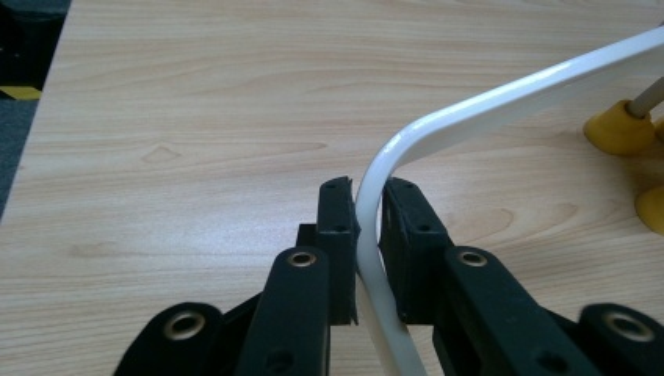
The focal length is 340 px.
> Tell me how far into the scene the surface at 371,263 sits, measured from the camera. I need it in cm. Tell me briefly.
Roughly 9.1cm.
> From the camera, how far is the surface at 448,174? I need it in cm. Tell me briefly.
It's 22.9cm away.
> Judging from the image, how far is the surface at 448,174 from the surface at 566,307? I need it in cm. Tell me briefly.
Looks like 10.3cm.
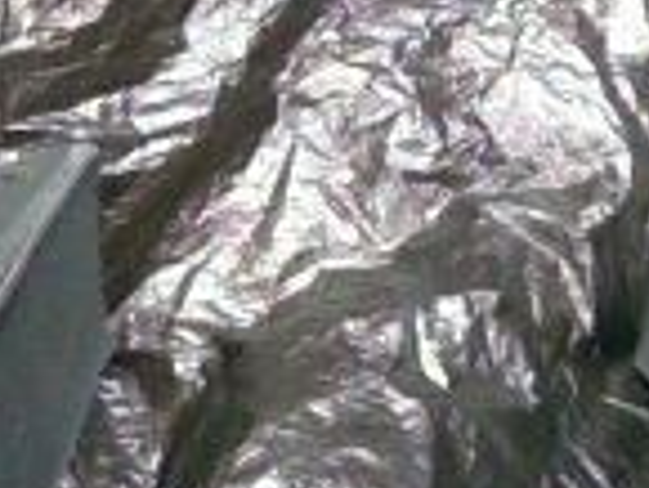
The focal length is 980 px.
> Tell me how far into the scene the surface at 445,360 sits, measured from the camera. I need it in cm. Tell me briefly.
Roughly 14.0cm.
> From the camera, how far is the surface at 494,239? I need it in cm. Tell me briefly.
It's 14.2cm away.
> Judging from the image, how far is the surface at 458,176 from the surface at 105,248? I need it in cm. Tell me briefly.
Looks like 5.4cm.
